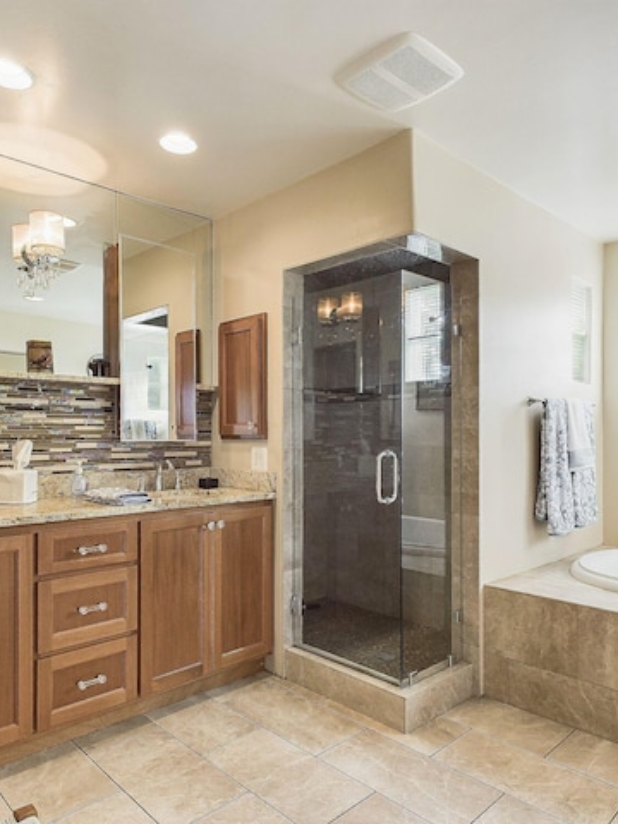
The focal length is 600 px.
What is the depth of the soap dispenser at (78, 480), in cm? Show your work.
Endpoints: (79, 460), (79, 496)
Actual size ≈ 18.0 cm
Apparent size = 496 - 460 = 36 px
Distance = focal length × actual size / apparent size = 600 × 18.0 / 36 = 300.0 cm
